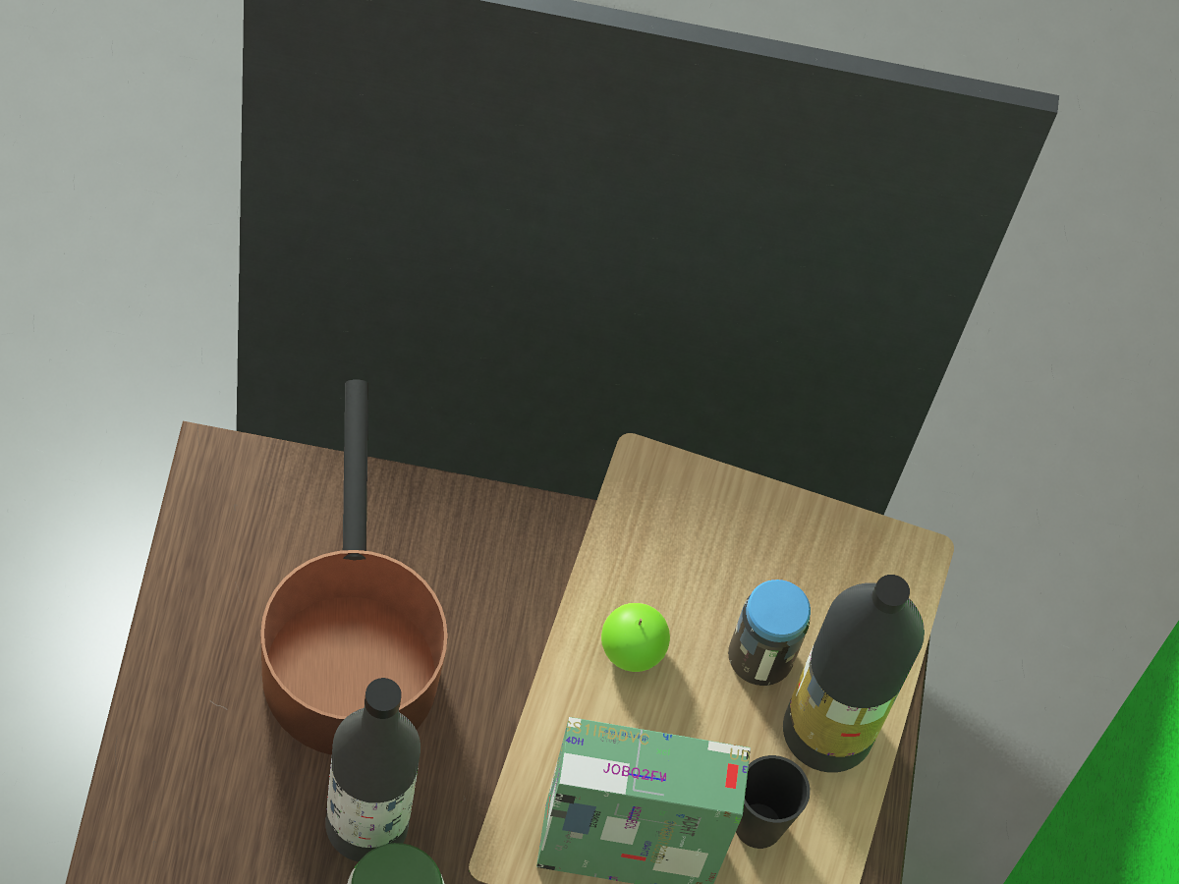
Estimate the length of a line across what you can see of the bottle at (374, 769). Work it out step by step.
True size ~ 7.3 cm
Endpoints: (331, 765), (415, 774)
Size in pixels = sqrt((415 - 331)**2 + (774 - 765)**2) = 84 px
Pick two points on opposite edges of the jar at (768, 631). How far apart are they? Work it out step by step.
True size ~ 6.3 cm
Endpoints: (737, 619), (800, 644)
Size in pixels = sqrt((800 - 737)**2 + (644 - 619)**2) = 68 px
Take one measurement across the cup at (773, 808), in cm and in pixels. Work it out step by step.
True size ~ 8.9 cm
Endpoints: (766, 847), (783, 757)
Size in pixels = sqrt((783 - 766)**2 + (847 - 757)**2) = 92 px
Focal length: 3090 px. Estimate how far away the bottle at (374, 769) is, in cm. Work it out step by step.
Distance from the camera = focal length * true size / size in pixels = 3090 * 7.3 / 84 = 268.5 cm
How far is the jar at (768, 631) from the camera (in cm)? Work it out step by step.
Distance from the camera = focal length * true size / size in pixels = 3090 * 6.3 / 68 = 286.3 cm
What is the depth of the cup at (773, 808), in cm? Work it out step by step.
Distance from the camera = focal length * true size / size in pixels = 3090 * 8.9 / 92 = 298.9 cm
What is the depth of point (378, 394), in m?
3.562
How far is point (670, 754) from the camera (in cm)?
266.9
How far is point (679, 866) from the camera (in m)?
2.776
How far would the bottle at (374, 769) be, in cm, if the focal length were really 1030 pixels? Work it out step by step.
Distance from the camera = focal length * true size / size in pixels = 1030 * 7.3 / 84 = 89.5 cm
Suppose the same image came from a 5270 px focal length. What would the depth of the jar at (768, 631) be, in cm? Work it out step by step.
Distance from the camera = focal length * true size / size in pixels = 5270 * 6.3 / 68 = 488.2 cm
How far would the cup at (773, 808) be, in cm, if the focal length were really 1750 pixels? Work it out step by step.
Distance from the camera = focal length * true size / size in pixels = 1750 * 8.9 / 92 = 169.3 cm
